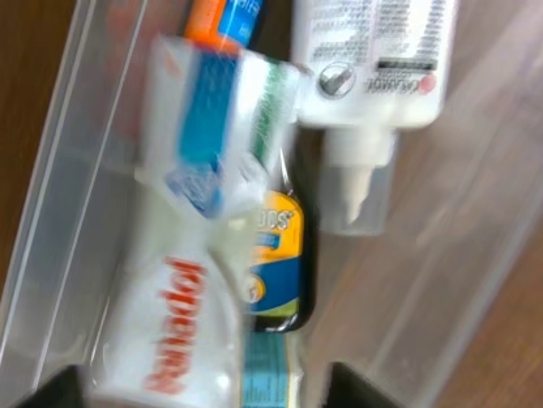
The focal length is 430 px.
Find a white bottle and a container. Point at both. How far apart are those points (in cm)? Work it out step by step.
White bottle: pixel (371, 45), depth ≈ 16.3 cm
Container: pixel (409, 283), depth ≈ 21.7 cm
Gap across the image ≈ 10.6 cm
Depth gap = 21.7 - 16.3 = 5.4 cm
Distance = √(gap across the image² + depth gap²) = √(10.6² + 5.4²) = 11.9 cm
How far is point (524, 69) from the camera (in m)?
0.191
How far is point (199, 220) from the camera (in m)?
0.161
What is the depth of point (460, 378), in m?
0.224
